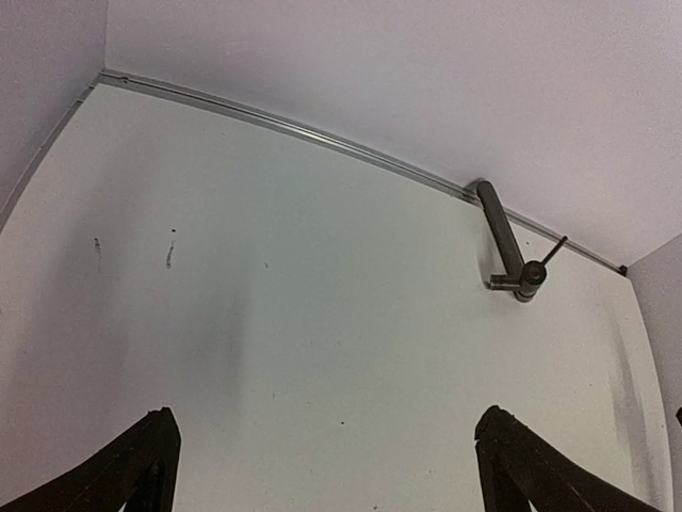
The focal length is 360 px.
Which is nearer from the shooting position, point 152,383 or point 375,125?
point 152,383

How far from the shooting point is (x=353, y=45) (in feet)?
1.183

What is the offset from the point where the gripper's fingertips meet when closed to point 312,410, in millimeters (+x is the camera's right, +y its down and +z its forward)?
(-15, 73, 170)

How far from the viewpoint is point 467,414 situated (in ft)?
1.041

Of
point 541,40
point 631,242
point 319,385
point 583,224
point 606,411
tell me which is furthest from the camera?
point 631,242

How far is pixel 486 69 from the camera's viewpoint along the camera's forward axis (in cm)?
37.0

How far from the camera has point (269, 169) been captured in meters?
0.370

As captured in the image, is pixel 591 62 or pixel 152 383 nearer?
pixel 152 383

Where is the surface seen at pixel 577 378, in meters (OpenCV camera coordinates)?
(0.353, 0.185, 0.418)

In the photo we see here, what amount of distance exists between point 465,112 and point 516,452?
1.441ft

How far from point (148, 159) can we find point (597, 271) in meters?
0.786

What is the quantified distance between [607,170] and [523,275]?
29.2 cm

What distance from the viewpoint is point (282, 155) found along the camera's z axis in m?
0.388

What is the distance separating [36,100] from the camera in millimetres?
239

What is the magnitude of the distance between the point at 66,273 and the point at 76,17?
255 millimetres

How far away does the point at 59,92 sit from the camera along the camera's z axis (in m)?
0.275

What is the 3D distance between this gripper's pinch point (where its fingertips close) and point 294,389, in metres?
0.184

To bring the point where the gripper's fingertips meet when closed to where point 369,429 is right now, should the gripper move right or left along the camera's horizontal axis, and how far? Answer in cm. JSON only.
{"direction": "right", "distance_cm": 3.0}

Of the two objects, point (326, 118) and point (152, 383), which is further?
point (326, 118)

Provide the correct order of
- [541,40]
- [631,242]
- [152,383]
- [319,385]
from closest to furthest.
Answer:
[152,383] → [319,385] → [541,40] → [631,242]

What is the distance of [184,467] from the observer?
20.3 centimetres

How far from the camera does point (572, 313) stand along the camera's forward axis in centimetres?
48.8

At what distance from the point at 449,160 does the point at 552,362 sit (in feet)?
1.045

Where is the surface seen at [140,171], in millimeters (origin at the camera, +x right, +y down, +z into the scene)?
(-180, -73, 303)

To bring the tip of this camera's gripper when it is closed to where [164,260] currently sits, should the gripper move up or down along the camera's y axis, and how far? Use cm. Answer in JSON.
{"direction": "up", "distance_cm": 4.3}

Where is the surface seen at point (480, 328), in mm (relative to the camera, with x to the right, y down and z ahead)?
(168, 89, 382)

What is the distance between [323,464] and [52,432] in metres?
0.200
